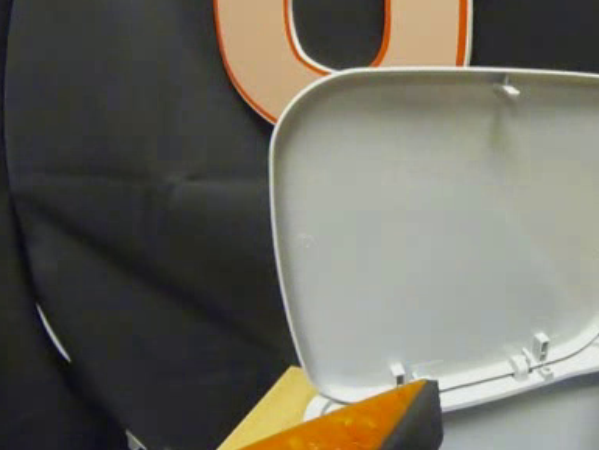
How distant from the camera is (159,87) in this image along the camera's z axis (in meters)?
0.520

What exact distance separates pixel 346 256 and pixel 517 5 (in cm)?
24.1

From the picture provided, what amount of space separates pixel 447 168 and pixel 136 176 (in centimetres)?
43.9

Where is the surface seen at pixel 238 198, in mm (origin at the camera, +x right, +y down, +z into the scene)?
(-67, -30, 541)

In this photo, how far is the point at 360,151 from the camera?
0.210 meters

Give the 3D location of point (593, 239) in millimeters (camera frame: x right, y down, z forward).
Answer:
(166, 12, 250)

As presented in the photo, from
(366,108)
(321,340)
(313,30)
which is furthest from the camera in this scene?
(313,30)

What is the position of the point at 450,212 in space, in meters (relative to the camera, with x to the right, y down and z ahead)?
(0.072, -0.007, 0.232)

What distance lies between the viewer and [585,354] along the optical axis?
28.7 centimetres

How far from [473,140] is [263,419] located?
1.892ft

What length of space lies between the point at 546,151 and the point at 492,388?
0.172 m

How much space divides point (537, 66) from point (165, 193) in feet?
1.392

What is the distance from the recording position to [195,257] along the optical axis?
0.611m

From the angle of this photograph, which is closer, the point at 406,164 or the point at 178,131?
the point at 406,164

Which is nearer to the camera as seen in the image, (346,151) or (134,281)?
(346,151)

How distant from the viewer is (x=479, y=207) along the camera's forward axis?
23.3 cm

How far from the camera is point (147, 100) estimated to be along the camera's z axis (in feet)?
1.734

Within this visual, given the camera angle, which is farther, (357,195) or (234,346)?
(234,346)

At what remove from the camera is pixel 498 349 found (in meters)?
0.284

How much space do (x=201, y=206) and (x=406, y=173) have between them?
0.379 meters

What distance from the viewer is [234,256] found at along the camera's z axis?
1.936 feet

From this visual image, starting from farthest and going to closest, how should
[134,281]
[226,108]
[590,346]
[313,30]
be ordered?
[134,281]
[226,108]
[313,30]
[590,346]

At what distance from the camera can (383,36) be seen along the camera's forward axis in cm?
36.7
